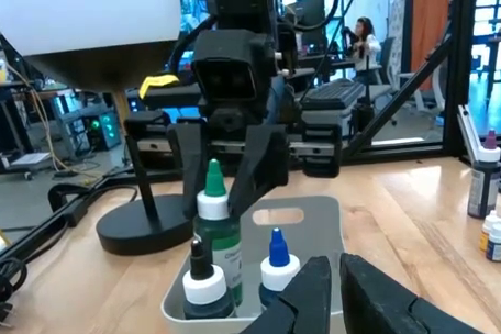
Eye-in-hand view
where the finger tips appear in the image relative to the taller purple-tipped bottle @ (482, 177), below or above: below
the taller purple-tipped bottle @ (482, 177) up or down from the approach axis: down
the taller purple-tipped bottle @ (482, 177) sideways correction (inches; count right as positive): +9
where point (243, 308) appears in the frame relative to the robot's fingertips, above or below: below
